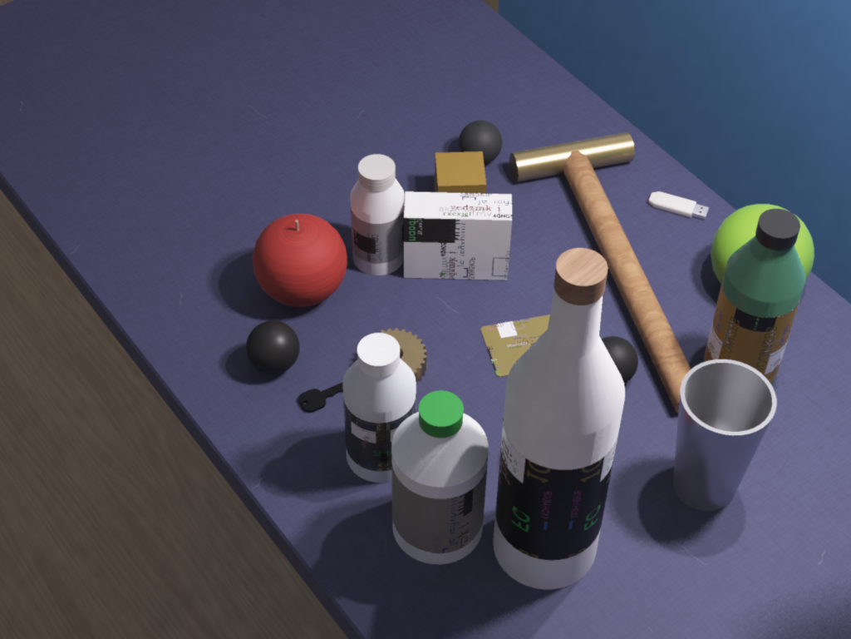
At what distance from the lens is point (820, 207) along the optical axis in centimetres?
163.1

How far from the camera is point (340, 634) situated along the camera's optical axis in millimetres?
2005

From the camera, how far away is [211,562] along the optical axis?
2075mm

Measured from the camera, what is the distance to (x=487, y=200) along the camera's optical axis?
1210 millimetres

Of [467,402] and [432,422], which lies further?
[467,402]

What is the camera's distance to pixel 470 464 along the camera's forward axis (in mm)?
1000

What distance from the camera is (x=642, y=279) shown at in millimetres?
1222

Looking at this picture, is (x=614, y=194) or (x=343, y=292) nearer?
(x=343, y=292)

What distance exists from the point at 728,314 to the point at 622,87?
0.78 metres

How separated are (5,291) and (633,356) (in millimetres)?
1508

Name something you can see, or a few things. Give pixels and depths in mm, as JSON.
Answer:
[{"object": "bottle", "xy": [377, 217], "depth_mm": 1202}]

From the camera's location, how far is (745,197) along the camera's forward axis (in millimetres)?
1733

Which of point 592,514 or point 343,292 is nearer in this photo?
point 592,514

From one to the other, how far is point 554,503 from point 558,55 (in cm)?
106.0

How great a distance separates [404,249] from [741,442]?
0.34 m

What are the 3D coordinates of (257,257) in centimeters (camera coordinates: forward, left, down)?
(119.7, 13.7, -5.0)

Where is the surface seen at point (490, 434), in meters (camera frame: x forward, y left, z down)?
(1.148, -0.051, 0.090)

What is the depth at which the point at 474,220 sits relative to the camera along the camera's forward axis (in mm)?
1198
